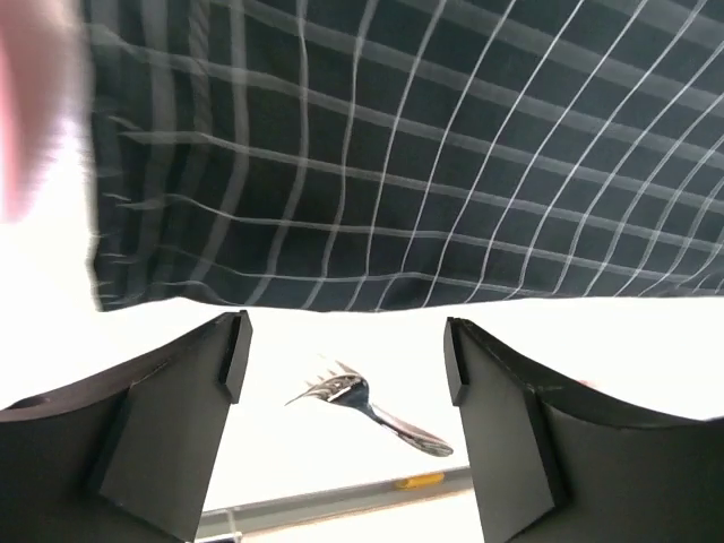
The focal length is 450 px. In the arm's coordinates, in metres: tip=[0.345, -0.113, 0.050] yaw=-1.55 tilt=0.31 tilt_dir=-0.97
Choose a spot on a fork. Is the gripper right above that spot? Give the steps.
Fork: pixel (345, 389)
Spot straight below the gripper: (326, 268)
Offset right in the picture ~ 0.009 m
Offset up in the picture ~ -0.102 m
Picture right, in the arm's axes = (cos(yaw), sin(yaw)) = (cos(-1.55), sin(-1.55)) = (0.021, -1.000)
Picture up, in the arm's axes = (-sin(yaw), cos(yaw)) = (1.000, 0.021)
Move = offset right * picture right + offset up * picture up = 0.009 * (0.021, -1.000) + (-0.102) * (1.000, 0.021) = (-0.102, -0.011) m
Goal = tip + move = (0.345, -0.113) + (-0.102, -0.011) = (0.243, -0.124) m
Distance to move = sqrt((-0.102)**2 + (-0.011)**2) = 0.103 m
Lined up (within 0.02 m)? 0.103 >= 0.02, so no
